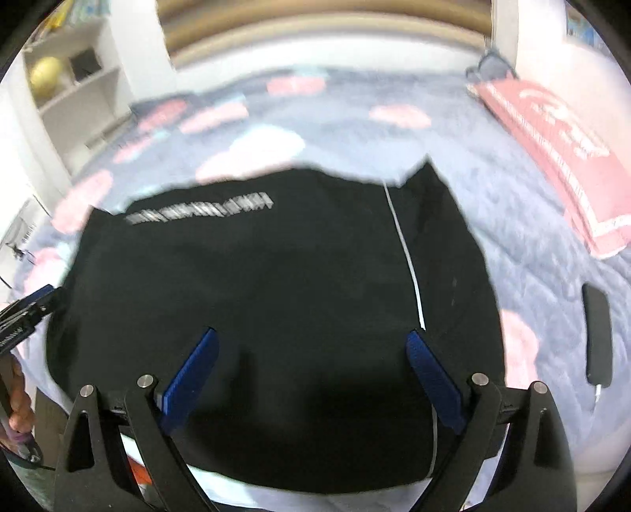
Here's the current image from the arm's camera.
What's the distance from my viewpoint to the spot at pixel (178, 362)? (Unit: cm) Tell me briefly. The camera sees the spot at pixel (178, 362) at a depth of 7.3 centimeters.
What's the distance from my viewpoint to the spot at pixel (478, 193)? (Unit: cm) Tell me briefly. The camera sees the spot at pixel (478, 193) at a depth of 31.1 centimeters.
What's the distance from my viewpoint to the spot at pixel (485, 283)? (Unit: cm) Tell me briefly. The camera sees the spot at pixel (485, 283) at a depth of 15.2 centimeters.
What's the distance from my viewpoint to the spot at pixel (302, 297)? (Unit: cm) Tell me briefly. The camera sees the spot at pixel (302, 297) at a depth of 15.7 centimeters.
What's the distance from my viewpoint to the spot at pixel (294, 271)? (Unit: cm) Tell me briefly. The camera sees the spot at pixel (294, 271) at a depth of 16.8 centimeters.
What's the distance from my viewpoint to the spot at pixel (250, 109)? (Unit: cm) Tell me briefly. The camera sees the spot at pixel (250, 109) at a depth of 60.1 centimeters.
